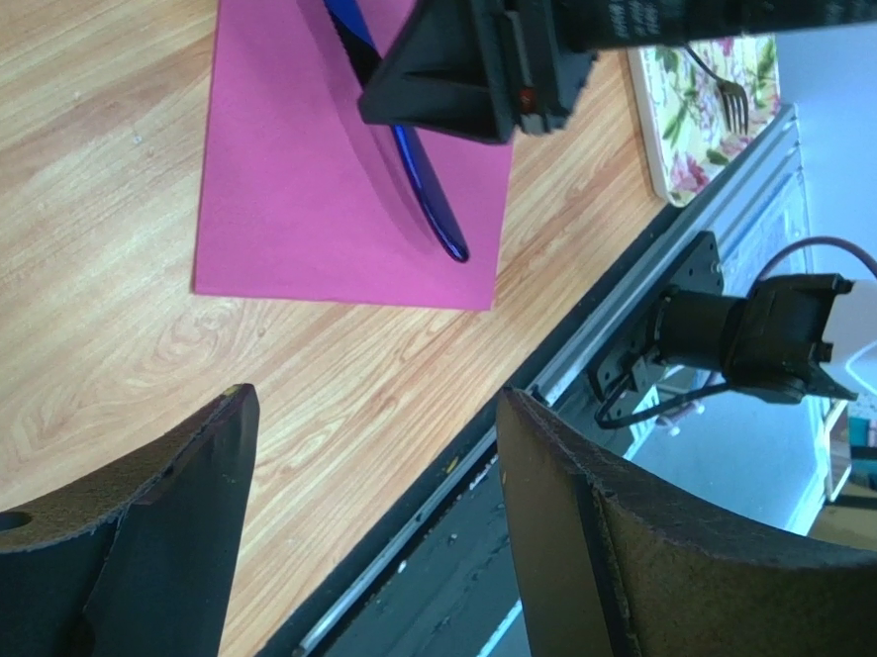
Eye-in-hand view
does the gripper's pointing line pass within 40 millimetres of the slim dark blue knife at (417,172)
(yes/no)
no
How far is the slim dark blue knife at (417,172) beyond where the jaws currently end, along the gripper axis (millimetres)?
approximately 196 millimetres
